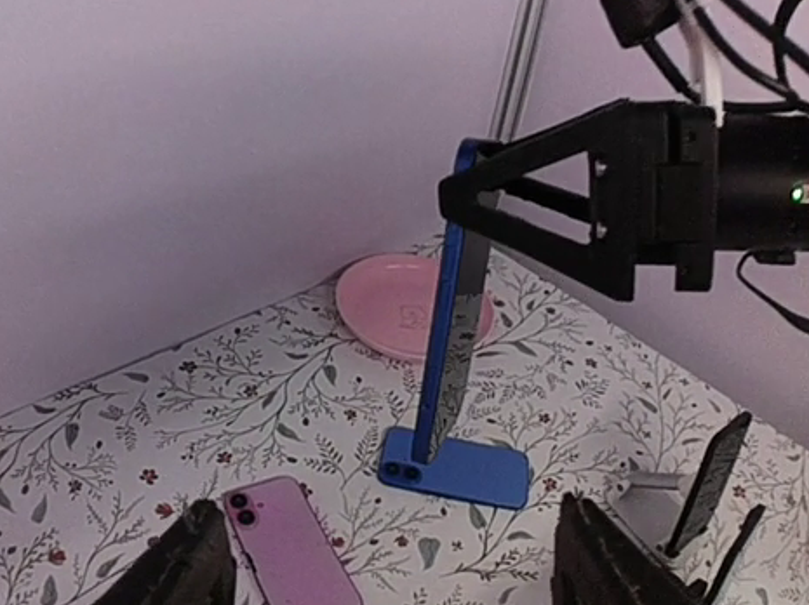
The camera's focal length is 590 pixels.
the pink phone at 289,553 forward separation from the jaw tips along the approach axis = 21.7 cm
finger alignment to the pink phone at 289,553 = Left: 8.4 cm, down: 34.2 cm
